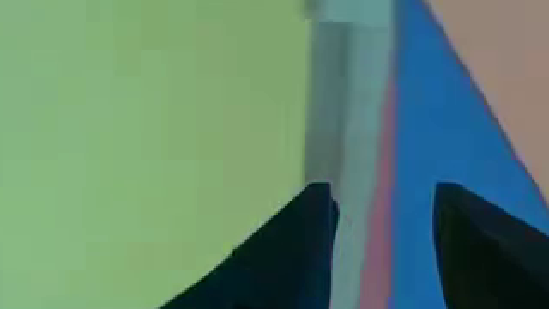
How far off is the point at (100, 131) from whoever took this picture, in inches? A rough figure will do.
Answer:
I'd estimate 13 inches.
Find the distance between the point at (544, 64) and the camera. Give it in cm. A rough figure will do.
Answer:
Roughly 34 centimeters.
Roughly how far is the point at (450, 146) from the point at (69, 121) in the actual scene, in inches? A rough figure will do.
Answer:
Estimated: 9 inches.
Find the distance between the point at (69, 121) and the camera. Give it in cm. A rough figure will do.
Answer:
Depth: 33 centimeters.
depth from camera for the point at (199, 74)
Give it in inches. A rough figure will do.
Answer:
Its depth is about 13 inches.
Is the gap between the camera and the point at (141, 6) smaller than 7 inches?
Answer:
No.
